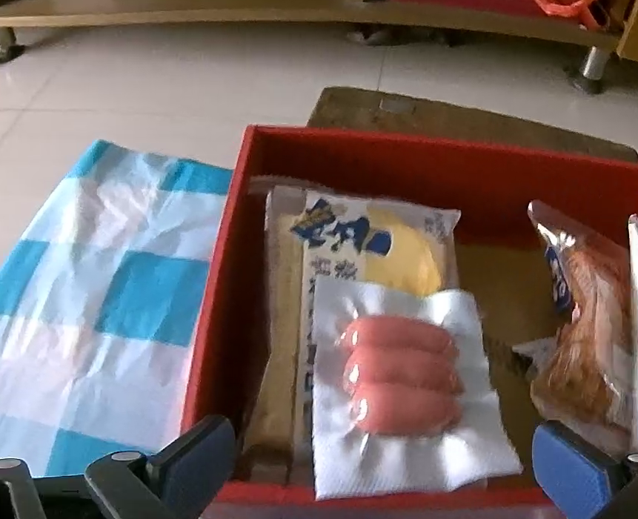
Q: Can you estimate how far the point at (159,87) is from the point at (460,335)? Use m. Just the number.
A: 0.781
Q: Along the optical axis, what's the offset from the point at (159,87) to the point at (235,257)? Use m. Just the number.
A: -0.622
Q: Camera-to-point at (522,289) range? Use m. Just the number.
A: 0.301
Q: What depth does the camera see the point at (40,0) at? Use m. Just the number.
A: 0.847
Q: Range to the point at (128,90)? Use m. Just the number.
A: 0.858
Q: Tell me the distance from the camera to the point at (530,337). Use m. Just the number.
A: 0.281
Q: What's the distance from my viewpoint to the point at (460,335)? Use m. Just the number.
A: 0.217
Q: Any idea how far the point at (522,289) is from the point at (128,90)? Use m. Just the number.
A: 0.768
